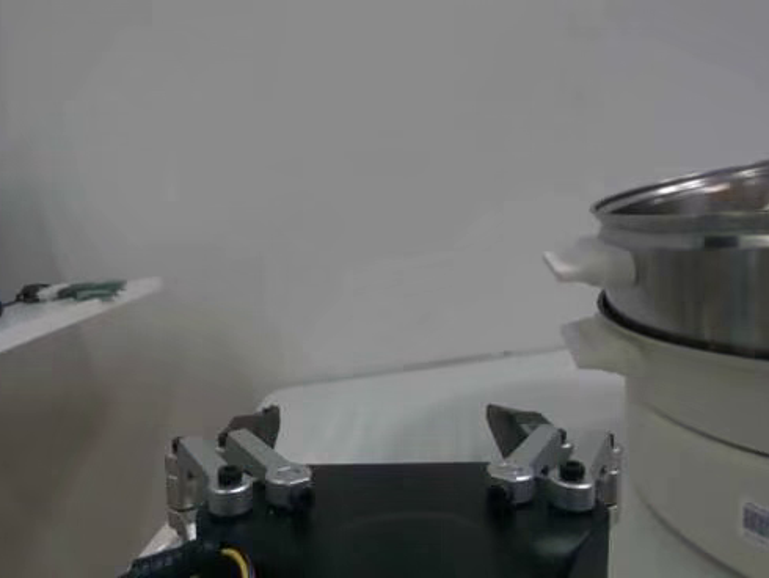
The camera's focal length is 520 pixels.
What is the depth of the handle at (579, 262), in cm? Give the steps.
True size ~ 5.7 cm
Endpoints: (545, 262), (633, 262)
Apparent size = 633 - 545 = 88 px
Depth = focal length * true size / apparent size = 520 * 5.7 / 88 = 33.7 cm
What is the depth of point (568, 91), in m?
0.637
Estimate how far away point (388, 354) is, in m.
0.758
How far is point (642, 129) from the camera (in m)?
0.634
